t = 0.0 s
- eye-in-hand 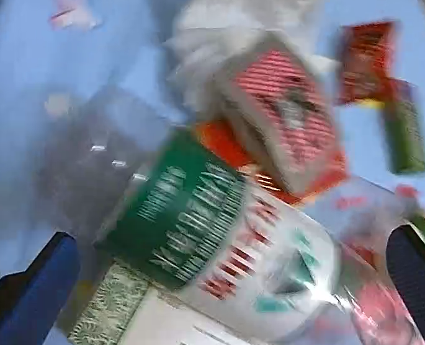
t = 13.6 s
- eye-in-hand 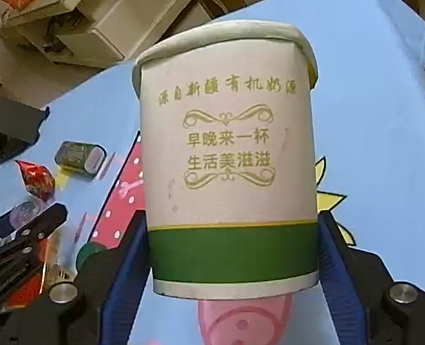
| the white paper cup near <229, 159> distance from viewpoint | 9.8 cm |
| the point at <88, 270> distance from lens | 9.2 cm |
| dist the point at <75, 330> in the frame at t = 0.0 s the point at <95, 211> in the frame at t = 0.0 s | 6.9 cm |
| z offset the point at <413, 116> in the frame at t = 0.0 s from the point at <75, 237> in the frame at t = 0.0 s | 10.6 cm |
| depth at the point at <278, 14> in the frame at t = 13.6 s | 33.2 cm |
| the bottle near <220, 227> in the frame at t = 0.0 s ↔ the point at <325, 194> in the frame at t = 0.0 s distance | 13.6 cm |
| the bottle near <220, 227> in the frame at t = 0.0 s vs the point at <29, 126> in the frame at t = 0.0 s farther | The point at <29, 126> in the frame at t = 0.0 s |
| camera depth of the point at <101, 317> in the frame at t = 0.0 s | 17.0 cm |
